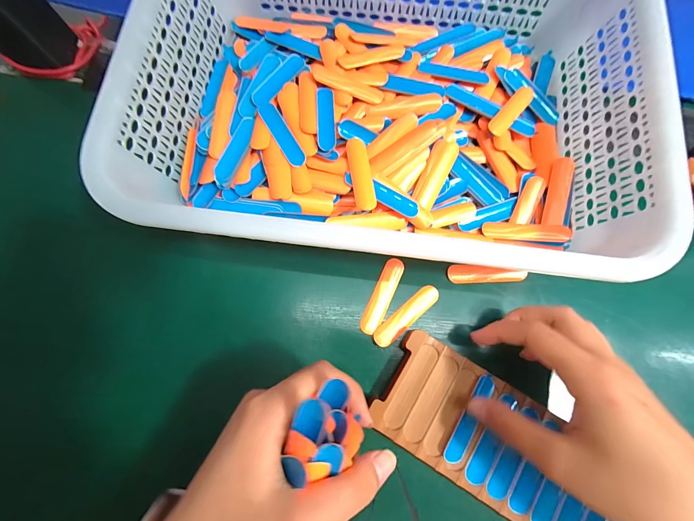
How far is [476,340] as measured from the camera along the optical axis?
219 mm

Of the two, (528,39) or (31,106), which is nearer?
(528,39)

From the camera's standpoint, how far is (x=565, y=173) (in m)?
0.253

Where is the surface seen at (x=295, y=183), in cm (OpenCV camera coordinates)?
(-4.1, -6.1, 25.0)

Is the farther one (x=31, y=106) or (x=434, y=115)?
(x=31, y=106)

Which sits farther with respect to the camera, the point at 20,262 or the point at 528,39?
the point at 20,262

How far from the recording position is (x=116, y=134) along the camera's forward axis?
19.8cm

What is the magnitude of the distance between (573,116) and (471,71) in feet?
0.310

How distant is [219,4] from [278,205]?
0.654 ft

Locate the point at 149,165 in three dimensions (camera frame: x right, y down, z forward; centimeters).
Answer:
(-13.9, -6.7, 22.4)

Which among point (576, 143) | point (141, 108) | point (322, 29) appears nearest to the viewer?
point (141, 108)

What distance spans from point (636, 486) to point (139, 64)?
0.363 metres

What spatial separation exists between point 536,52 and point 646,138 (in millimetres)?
147

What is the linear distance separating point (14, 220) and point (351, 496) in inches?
17.11

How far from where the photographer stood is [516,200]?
26.2cm

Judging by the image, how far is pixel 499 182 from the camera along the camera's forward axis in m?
0.268

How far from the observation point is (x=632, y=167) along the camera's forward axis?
0.213 metres

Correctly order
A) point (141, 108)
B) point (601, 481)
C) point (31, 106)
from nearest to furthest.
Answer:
point (601, 481)
point (141, 108)
point (31, 106)

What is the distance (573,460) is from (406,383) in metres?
0.099

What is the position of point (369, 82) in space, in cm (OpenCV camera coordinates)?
(2.0, -15.5, 27.5)

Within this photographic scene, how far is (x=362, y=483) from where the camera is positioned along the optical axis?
0.151 meters

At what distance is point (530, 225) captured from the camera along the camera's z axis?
25.5cm

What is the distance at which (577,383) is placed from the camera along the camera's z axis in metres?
0.165
